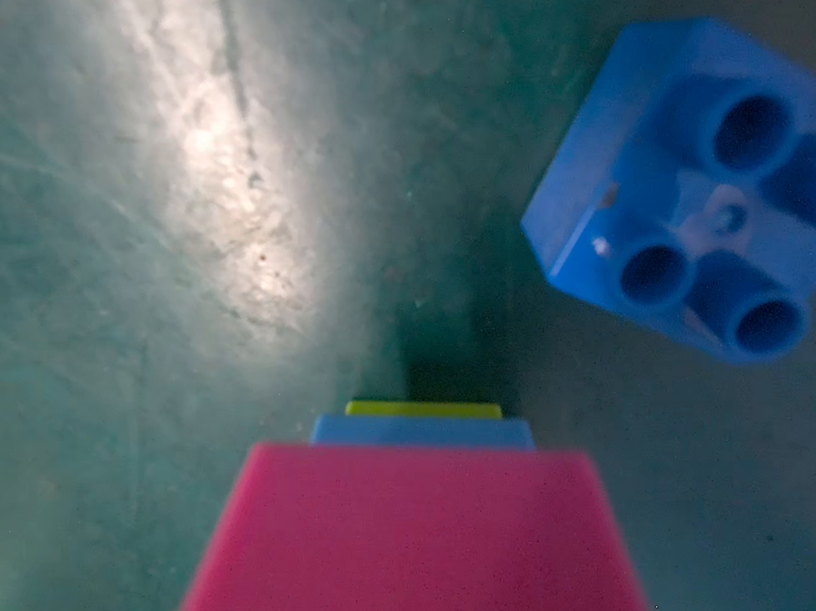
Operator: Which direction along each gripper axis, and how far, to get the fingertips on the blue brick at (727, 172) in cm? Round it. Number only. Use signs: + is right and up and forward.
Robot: [3, 8, -2]
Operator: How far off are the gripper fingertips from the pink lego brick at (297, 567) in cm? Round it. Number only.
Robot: 5
